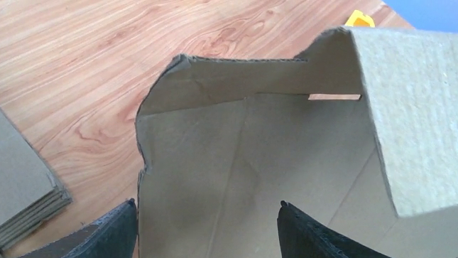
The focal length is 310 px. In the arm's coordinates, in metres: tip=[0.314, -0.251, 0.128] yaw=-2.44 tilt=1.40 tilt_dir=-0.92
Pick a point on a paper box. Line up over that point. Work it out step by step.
Paper box: pixel (411, 144)
Going straight down, the gripper lands at: (199, 218)
Error right in the picture ≈ 0.040 m
Error up in the picture ≈ -0.007 m, ignoring height (the point only appears above the landing spot because of the viewpoint)
Picture right, in the arm's axes = (cos(yaw), sin(yaw)) = (cos(-2.44), sin(-2.44)) = (-0.764, -0.645)
Picture up, in the arm's axes = (-sin(yaw), cos(yaw)) = (0.645, -0.764)
Move = error right * picture right + error up * picture up = 0.040 * (-0.764, -0.645) + (-0.007) * (0.645, -0.764) = (-0.035, -0.020) m
Target = tip + move = (0.314, -0.251) + (-0.035, -0.020) = (0.279, -0.271) m
Length of the move = sqrt((-0.035)^2 + (-0.020)^2) = 0.040 m
Lined up to begin with (within 0.02 m)? 0.040 >= 0.02, so no
